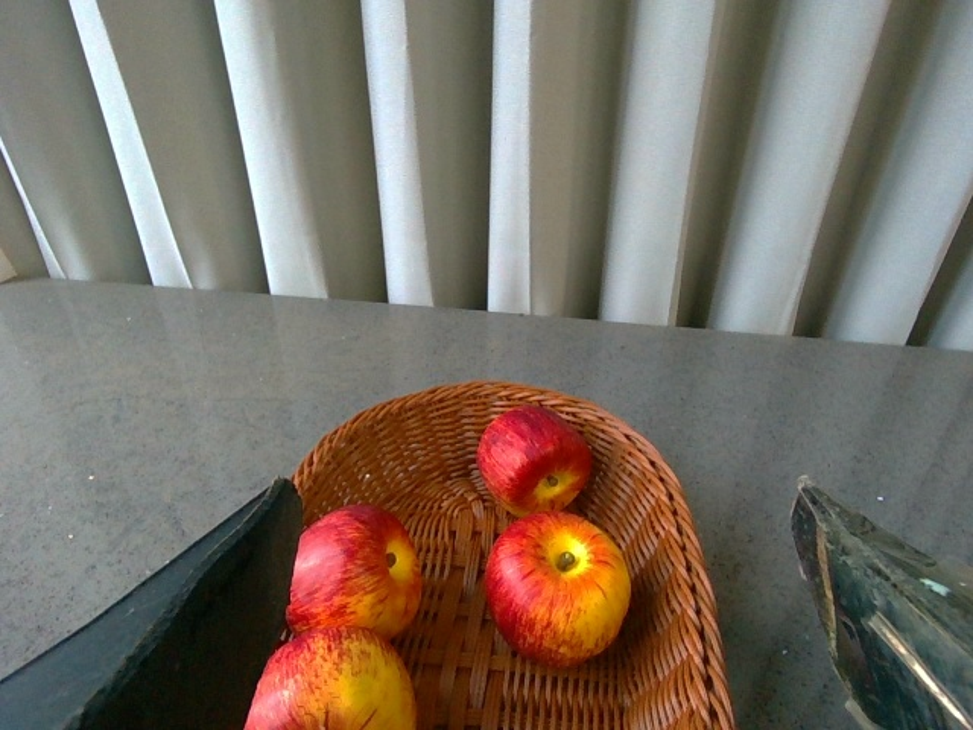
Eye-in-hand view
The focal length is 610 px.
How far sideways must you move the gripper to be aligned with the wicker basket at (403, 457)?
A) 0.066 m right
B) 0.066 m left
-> B
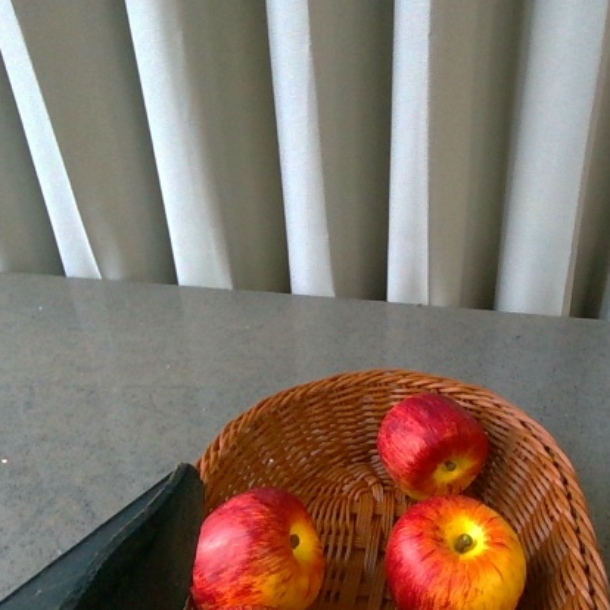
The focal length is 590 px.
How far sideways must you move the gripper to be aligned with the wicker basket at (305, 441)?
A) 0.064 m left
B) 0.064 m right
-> A
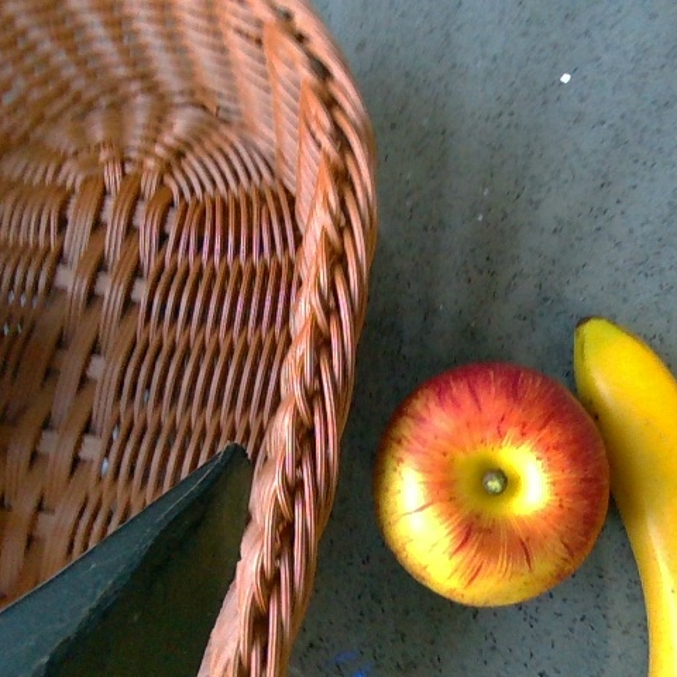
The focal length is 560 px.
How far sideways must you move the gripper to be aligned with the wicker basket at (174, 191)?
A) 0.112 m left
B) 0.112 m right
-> A
